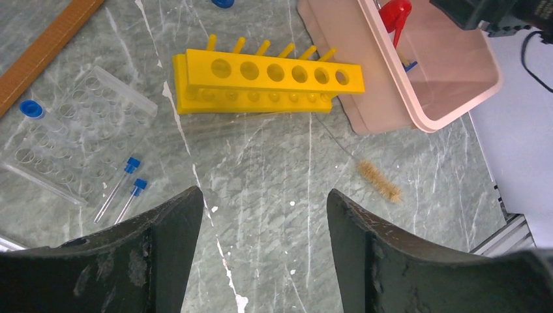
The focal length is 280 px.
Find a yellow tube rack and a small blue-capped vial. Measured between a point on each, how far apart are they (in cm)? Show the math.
Yellow tube rack: at (267, 78), depth ≈ 31.9 cm
Small blue-capped vial: at (31, 108), depth ≈ 23.4 cm
Gap across the image ≈ 20.2 cm
Depth gap = 31.9 − 23.4 = 8.5 cm
Total distance = √(gap across the image² + depth gap²) = √(20.2² + 8.5²) = 21.9 cm
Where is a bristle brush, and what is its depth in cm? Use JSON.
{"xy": [378, 180], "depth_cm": 48.0}
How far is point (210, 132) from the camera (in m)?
0.376
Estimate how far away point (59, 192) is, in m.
0.299
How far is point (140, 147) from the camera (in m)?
0.339
